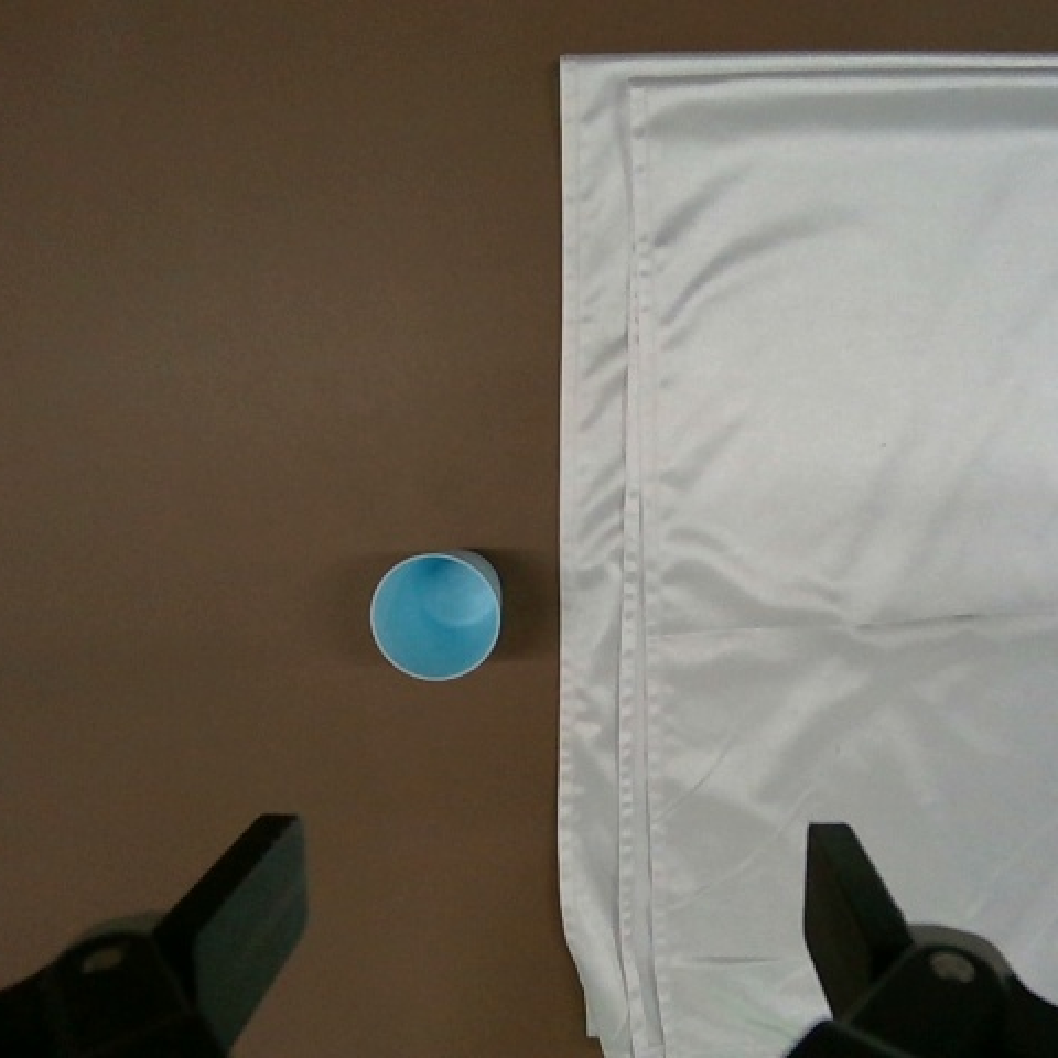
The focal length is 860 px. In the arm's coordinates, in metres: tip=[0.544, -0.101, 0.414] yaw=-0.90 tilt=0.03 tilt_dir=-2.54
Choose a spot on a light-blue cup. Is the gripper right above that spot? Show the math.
Light-blue cup: pixel (435, 611)
Going straight down, the gripper lands at: (597, 560)
Offset right in the image: about -0.112 m
Offset up in the image: about -0.033 m
Image right, in the arm's axes = (cos(yaw), sin(yaw)) = (cos(-0.90), sin(-0.90)) = (0.622, -0.783)
Image up, in the arm's axes = (-sin(yaw), cos(yaw)) = (0.783, 0.622)
Move = offset right * image right + offset up * image up = -0.112 * (0.622, -0.783) + (-0.033) * (0.783, 0.622) = (-0.096, 0.067) m
New position = tip + move = (0.544, -0.101) + (-0.096, 0.067) = (0.448, -0.034) m
Distance to move = sqrt((-0.096)^2 + 0.067^2) = 0.117 m
Lined up (within 0.02 m)? 0.117 >= 0.02, so no
